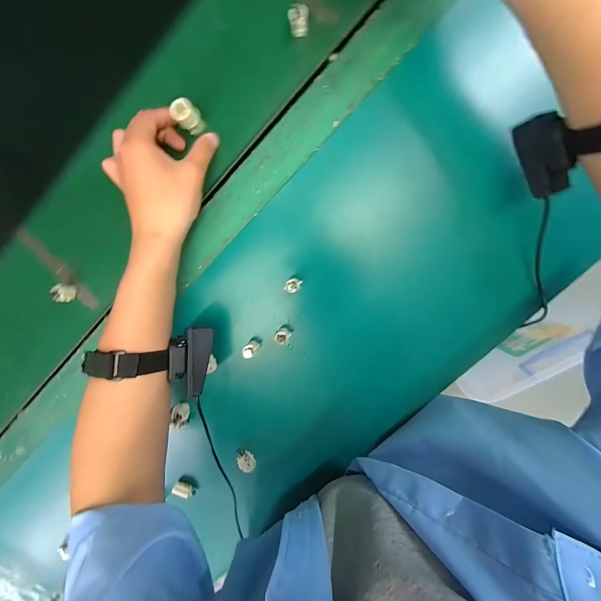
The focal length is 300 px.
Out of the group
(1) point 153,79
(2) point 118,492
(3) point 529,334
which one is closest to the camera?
(2) point 118,492

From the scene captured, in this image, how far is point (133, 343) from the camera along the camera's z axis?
271 mm

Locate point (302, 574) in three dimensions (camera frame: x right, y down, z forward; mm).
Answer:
(1, 184, 198)

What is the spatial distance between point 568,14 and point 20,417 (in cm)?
68.1

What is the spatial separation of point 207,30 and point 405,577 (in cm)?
50.7

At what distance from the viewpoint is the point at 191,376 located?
29.5cm

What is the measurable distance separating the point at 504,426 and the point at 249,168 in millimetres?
350

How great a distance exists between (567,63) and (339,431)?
0.405 metres

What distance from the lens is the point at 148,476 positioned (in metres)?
0.275

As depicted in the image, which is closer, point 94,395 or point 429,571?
point 429,571

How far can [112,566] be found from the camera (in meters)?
0.208

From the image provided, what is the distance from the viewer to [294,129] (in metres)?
0.317

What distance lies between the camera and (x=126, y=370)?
0.866 ft

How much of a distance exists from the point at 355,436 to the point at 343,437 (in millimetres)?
16

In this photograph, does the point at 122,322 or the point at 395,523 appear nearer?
the point at 395,523

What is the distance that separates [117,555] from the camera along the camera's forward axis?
215mm

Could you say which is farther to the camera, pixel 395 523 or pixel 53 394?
pixel 53 394

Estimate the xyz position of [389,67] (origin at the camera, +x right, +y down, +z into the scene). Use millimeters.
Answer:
(89, -235, 299)

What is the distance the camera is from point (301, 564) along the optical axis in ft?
0.673

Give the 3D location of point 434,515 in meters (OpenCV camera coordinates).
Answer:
(0.097, 0.156, 0.215)

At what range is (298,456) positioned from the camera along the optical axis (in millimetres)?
390

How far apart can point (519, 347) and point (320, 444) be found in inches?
25.57

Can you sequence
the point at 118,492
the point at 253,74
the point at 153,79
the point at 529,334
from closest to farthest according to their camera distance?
the point at 118,492 → the point at 153,79 → the point at 253,74 → the point at 529,334
